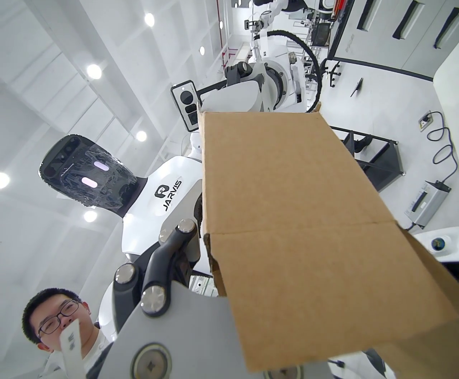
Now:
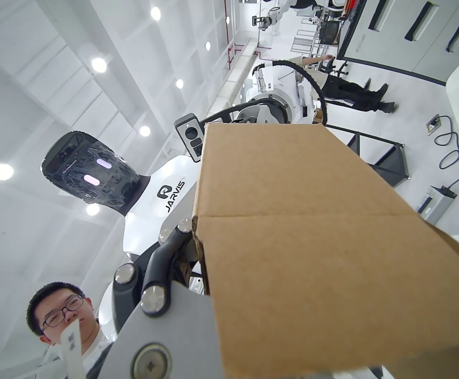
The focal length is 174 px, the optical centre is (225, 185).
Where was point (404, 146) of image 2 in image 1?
[398, 143]
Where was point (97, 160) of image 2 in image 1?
[95, 163]
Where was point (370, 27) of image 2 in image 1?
[358, 27]
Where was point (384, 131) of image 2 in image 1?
[378, 128]
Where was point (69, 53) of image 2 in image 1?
[64, 60]
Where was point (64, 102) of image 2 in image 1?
[60, 109]
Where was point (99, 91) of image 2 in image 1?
[94, 97]
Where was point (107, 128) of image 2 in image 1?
[103, 133]
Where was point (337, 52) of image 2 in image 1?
[328, 53]
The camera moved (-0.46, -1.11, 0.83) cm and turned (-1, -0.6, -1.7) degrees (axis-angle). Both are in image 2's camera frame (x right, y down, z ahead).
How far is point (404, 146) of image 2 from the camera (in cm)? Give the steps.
Match in image 1: (398, 143)
Lens distortion: too large to triangulate
Depth by eye ≈ 137.8 cm
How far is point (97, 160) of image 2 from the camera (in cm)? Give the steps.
Match in image 1: (95, 163)
Lens distortion: small
Corrected for the turn = (95, 163) rotated by (1, 0.6, 1.7) degrees = (98, 156)
Shift in y = 156 - 160 = -4 px, too small to triangulate
Depth by eye ≈ 42.3 cm
